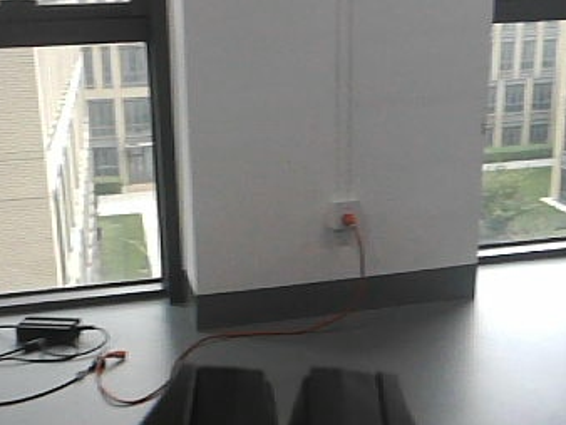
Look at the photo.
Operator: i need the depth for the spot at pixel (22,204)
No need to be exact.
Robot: Approx. 98 inches.
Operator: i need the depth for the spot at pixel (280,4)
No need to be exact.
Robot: Approx. 87 inches.
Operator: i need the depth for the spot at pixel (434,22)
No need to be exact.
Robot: Approx. 91 inches.
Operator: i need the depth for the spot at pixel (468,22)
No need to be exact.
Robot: Approx. 92 inches.
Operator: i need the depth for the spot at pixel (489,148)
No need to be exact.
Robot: Approx. 109 inches.
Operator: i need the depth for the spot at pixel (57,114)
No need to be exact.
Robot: Approx. 97 inches.
